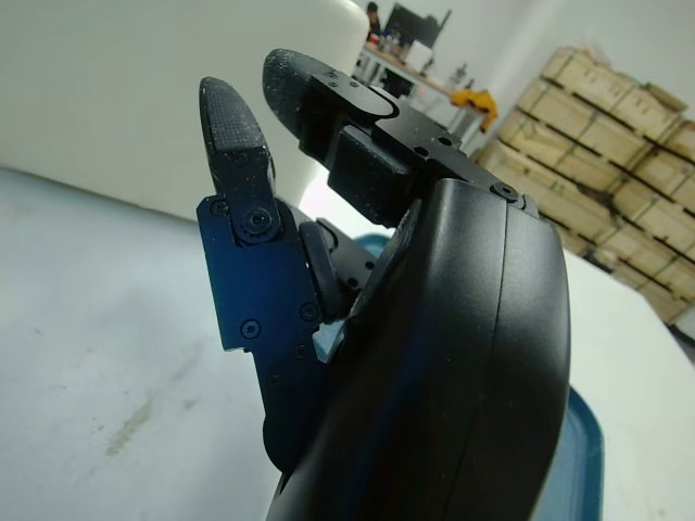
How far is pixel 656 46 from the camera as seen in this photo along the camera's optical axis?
2299mm

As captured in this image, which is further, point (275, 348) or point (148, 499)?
point (148, 499)

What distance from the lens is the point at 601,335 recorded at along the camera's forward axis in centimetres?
36.3

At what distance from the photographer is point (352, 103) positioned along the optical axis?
94 mm

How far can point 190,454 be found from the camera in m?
0.130

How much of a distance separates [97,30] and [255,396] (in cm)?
19.7

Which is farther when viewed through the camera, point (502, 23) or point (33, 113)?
point (502, 23)

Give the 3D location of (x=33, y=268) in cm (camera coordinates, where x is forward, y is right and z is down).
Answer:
(15.7, -14.8, 0.7)

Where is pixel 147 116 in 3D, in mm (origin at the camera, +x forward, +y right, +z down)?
(187, -108, -79)

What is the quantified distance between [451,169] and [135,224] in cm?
19.5

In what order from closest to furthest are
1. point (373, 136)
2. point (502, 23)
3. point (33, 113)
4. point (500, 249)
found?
point (500, 249)
point (373, 136)
point (33, 113)
point (502, 23)

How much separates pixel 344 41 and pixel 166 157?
12.7 centimetres

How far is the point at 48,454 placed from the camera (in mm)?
111

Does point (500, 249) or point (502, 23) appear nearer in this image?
point (500, 249)

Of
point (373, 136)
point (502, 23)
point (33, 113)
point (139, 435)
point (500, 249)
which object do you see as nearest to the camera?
point (500, 249)

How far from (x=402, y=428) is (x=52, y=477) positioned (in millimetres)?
131

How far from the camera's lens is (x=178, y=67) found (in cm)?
17.4

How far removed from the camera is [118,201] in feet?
0.705

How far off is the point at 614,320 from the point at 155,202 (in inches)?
20.77

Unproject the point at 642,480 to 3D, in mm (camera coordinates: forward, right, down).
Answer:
(223, 220, 162)

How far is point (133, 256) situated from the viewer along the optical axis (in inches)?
7.32

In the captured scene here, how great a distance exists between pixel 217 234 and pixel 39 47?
0.176 meters

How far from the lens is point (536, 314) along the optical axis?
2.38 inches
